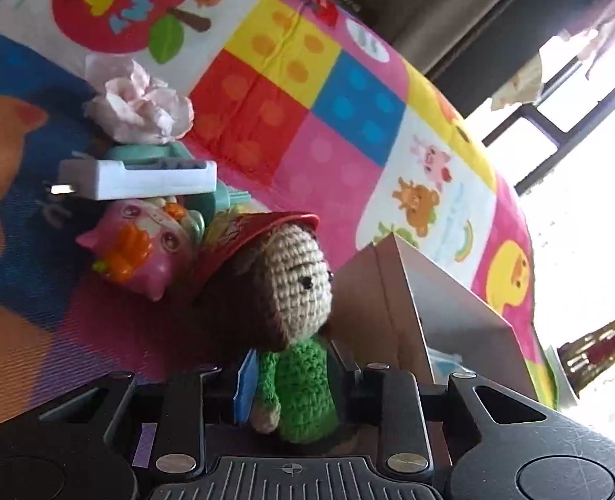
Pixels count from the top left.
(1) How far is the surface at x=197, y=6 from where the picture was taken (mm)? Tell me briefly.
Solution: Along the camera's viewing axis, the surface at x=197, y=6 is 290 millimeters out.
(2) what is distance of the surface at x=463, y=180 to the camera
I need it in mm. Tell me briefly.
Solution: Along the camera's viewing axis, the surface at x=463, y=180 is 468 millimeters out.
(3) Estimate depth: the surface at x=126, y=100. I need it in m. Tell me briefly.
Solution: The depth of the surface at x=126, y=100 is 0.210 meters.
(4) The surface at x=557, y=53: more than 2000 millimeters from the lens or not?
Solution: yes
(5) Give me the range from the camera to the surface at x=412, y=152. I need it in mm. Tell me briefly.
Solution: The camera is separated from the surface at x=412, y=152 by 419 millimeters.
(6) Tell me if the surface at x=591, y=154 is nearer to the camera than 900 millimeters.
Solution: no
